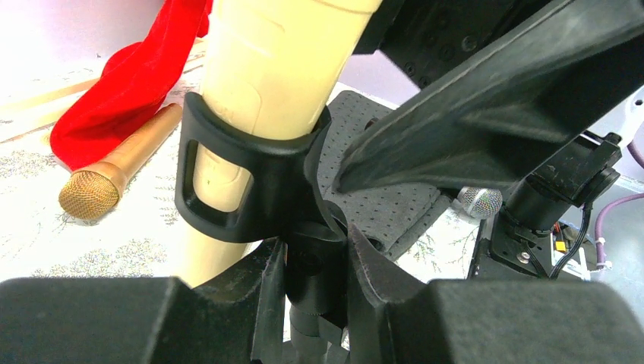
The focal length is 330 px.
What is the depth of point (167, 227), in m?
0.341
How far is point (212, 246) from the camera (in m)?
0.113
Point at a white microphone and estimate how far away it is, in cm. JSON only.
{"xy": [481, 200], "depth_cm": 42.0}
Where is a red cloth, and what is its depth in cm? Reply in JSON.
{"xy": [121, 101], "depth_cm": 40.3}
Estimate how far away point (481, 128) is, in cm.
9.1
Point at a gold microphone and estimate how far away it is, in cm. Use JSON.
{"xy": [93, 191], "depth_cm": 31.1}
